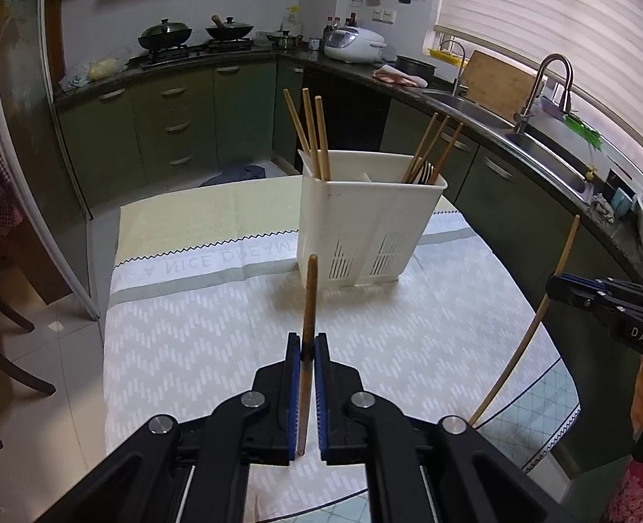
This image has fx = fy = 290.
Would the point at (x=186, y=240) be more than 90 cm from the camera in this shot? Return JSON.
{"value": false}

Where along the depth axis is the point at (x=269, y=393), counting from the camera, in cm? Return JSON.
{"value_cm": 8.5}

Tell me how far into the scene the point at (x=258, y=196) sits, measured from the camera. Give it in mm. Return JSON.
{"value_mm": 483}

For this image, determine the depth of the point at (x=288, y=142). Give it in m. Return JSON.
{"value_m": 1.732}

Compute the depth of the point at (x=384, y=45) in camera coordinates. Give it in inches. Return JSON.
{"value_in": 50.5}

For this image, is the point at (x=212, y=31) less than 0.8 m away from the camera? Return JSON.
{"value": false}

